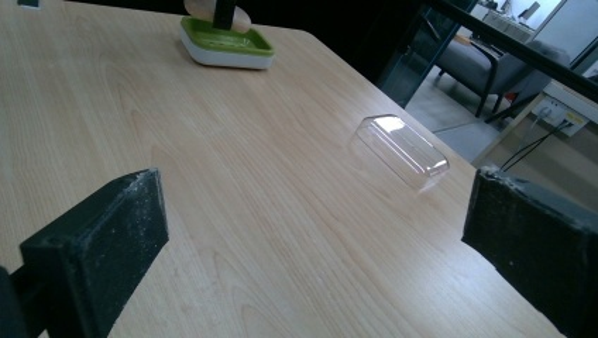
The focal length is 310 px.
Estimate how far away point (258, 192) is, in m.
0.302
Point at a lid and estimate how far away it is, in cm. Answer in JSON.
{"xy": [401, 151], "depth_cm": 42.7}
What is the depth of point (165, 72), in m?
0.399
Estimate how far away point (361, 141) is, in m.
0.447
